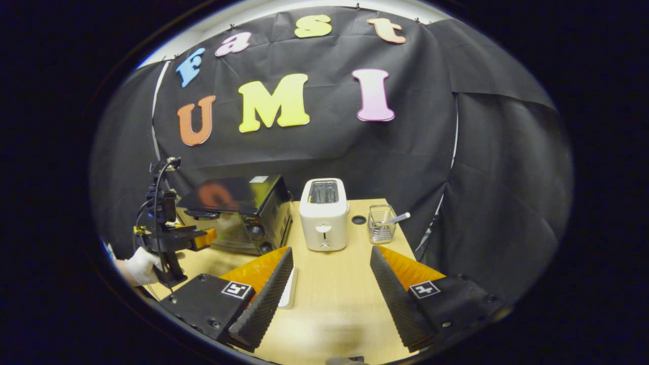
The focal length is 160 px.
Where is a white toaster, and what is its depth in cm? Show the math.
Pixel: (324, 215)
Edges: (299, 214), (348, 214)
Span in pixels = 348 - 299 = 49 px
Physical span: about 11.3 cm
Distance from the camera = focal length * physical span / span in pixels = 160 * 11.3 / 49 = 36.9 cm
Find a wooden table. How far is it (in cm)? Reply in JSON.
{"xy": [334, 294], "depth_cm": 29.1}
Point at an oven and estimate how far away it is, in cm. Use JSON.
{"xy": [238, 213], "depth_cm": 31.8}
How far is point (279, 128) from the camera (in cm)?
67.5
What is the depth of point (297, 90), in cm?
60.0
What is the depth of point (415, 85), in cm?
53.1
